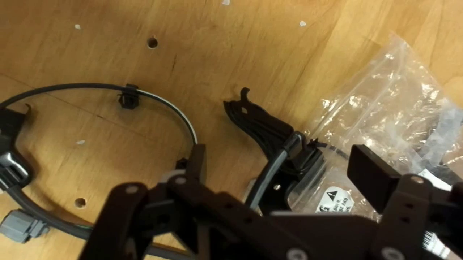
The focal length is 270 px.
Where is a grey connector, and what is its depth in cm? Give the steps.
Position in the image: (21, 228)
Edges: (16, 241), (30, 215)
Size in the image = sqrt((30 - 16)^2 + (241 - 215)^2) = 30 px
True size: about 2.6 cm
Depth = focal length * true size / size in the image = 270 * 2.6 / 30 = 23.4 cm
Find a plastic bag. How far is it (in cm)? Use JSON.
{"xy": [393, 114], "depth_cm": 26.3}
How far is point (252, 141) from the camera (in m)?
0.259
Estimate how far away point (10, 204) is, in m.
0.247
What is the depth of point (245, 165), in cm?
25.9
